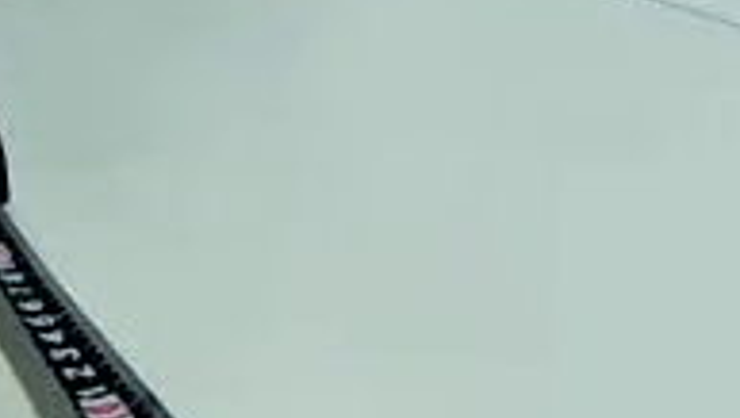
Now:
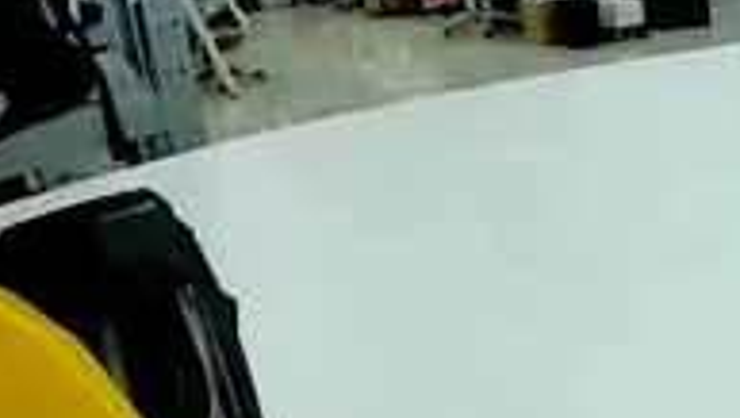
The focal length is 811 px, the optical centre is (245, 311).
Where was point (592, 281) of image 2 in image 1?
[185, 29]
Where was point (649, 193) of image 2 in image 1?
out of view
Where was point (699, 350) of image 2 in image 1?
[245, 50]
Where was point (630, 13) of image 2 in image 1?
out of view
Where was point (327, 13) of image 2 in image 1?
out of view
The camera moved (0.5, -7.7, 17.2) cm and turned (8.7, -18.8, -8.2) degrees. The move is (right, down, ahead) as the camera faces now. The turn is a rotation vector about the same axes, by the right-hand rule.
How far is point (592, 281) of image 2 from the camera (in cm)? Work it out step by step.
Same point in image 1: (185, 29)
Lens distortion: too large to triangulate
Estimated depth ≈ 28.6 cm
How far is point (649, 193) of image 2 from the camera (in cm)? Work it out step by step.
Same point in image 1: out of view, so can't triangulate
Estimated depth ≈ 34.9 cm
